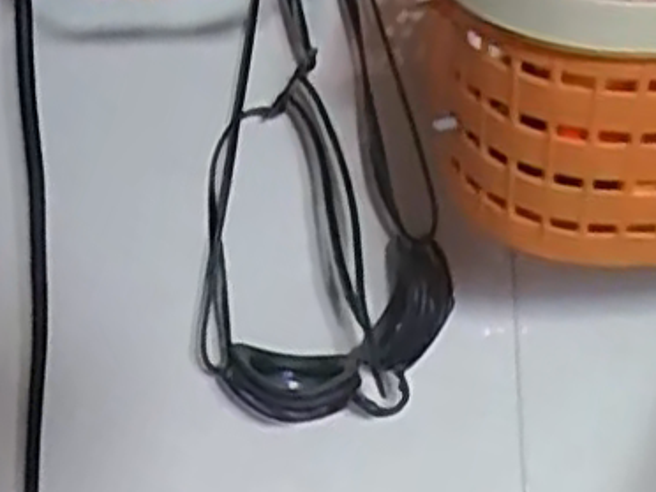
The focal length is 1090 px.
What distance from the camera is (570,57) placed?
276 mm

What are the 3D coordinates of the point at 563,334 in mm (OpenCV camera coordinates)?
(100, 37, 471)

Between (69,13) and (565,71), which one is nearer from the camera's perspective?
(565,71)

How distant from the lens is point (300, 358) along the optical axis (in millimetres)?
472

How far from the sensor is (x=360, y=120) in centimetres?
44.0

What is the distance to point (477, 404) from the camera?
48.6cm

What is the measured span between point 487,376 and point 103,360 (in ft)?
0.561

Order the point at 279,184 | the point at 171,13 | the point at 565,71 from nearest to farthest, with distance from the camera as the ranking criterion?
1. the point at 565,71
2. the point at 171,13
3. the point at 279,184

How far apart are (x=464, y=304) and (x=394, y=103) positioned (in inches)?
3.57

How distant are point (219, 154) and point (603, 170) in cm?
19.5

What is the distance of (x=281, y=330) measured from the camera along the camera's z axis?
1.652 ft

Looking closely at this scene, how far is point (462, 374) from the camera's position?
479mm

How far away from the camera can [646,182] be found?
0.998 ft

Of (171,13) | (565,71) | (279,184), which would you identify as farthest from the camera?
(279,184)

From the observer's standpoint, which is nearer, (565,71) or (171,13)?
(565,71)

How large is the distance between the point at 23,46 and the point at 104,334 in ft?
0.452

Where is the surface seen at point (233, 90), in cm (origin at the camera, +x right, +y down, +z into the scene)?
(-3.8, -6.3, 43.8)

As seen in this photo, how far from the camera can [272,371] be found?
0.469 m

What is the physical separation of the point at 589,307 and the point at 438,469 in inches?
3.99

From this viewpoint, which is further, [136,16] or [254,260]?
[254,260]

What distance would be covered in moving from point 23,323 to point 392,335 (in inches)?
6.35

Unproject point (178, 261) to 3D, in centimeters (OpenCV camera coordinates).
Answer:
(-6.5, 0.7, 47.0)

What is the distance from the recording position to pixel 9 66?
44.3 cm
